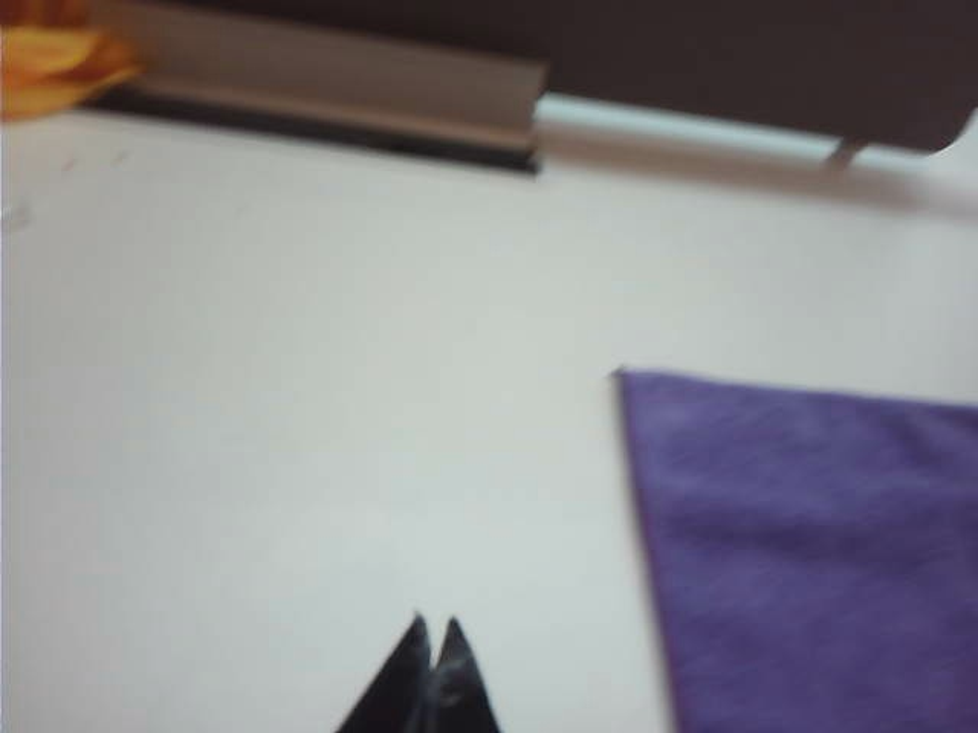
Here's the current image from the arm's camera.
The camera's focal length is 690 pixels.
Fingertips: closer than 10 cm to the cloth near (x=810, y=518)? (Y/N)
N
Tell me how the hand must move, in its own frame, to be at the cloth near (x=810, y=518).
right: 13.4 cm, down: 11.2 cm, forward: 15.6 cm
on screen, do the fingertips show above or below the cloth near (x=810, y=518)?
below
